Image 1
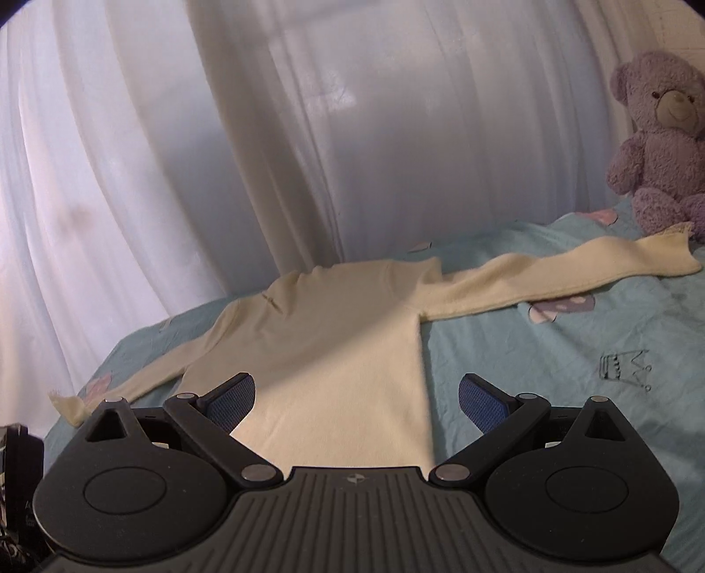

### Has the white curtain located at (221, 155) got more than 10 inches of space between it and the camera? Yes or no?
yes

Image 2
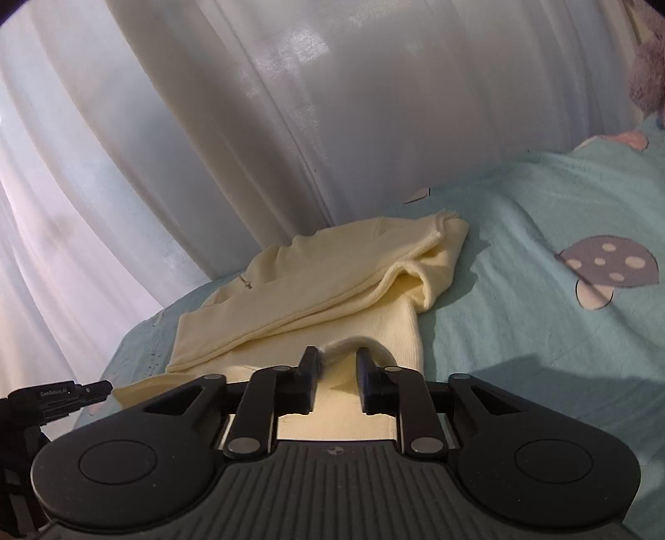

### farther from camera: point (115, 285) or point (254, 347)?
point (115, 285)

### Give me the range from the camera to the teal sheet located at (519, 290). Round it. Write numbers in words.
nine inches

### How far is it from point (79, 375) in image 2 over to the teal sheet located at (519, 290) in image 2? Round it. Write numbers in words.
thirty-nine inches

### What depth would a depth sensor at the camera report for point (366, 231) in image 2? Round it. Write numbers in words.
seventeen inches

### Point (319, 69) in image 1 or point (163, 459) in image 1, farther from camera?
point (319, 69) in image 1

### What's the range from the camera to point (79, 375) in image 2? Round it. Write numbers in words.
twenty-four inches

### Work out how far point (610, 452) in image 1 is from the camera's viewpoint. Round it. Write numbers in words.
two inches

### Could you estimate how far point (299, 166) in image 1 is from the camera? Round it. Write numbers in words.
twenty-four inches

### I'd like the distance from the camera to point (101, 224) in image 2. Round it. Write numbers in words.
twenty-three inches

